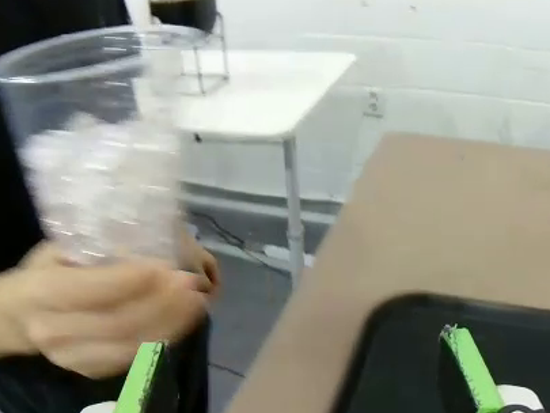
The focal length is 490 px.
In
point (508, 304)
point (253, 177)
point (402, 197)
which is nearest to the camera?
point (508, 304)

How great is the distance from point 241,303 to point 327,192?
629mm

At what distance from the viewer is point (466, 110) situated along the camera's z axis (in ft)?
5.512

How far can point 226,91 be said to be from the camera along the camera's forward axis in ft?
3.584

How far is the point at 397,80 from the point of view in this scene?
172.5 centimetres

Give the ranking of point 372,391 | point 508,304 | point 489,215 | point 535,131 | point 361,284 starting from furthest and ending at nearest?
point 535,131
point 489,215
point 361,284
point 508,304
point 372,391

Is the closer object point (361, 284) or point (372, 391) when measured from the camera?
point (372, 391)

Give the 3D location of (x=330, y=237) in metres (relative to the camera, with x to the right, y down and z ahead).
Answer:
(0.067, 0.037, 0.589)

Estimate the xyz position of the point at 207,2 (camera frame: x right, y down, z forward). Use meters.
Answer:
(-0.159, -0.452, 1.029)

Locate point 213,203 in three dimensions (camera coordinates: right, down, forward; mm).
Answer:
(-288, -16, 2305)

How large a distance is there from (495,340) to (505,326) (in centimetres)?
2.3

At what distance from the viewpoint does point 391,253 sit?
55.3 cm

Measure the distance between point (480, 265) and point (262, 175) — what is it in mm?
1693

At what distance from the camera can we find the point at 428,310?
0.468m

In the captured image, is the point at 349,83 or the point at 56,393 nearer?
the point at 56,393

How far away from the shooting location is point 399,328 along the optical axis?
0.453 m

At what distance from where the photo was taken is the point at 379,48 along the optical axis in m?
1.685

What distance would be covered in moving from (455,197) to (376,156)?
0.505 ft

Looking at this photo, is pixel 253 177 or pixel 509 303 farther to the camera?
pixel 253 177

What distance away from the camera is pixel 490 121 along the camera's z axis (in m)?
1.665

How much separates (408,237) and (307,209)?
1.574 m

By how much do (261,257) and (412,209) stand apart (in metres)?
1.366

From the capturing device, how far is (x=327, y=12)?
1.687 m
